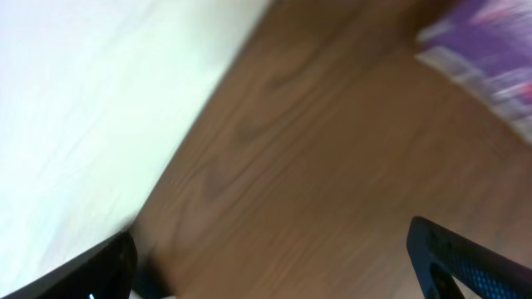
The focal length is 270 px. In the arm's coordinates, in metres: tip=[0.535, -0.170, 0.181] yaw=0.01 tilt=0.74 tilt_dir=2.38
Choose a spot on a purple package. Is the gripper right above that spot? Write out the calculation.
Purple package: at (477, 42)
Going straight down, the gripper lands at: (373, 196)
Error right in the image ≈ 0.081 m
Error up in the image ≈ 0.126 m
Image right, in the arm's axes = (cos(yaw), sin(yaw)) = (cos(0.01), sin(0.01)) = (1.000, 0.010)
Image up, in the arm's axes = (-sin(yaw), cos(yaw)) = (-0.010, 1.000)
Move = error right × image right + error up × image up = 0.081 × (1.000, 0.010) + 0.126 × (-0.010, 1.000) = (0.080, 0.127) m
New position = tip + move = (0.535, -0.170) + (0.080, 0.127) = (0.615, -0.043) m
Distance to move = √(0.080² + 0.127²) = 0.150 m
Lined up (within 0.02 m)? 0.150 ≥ 0.02, so no
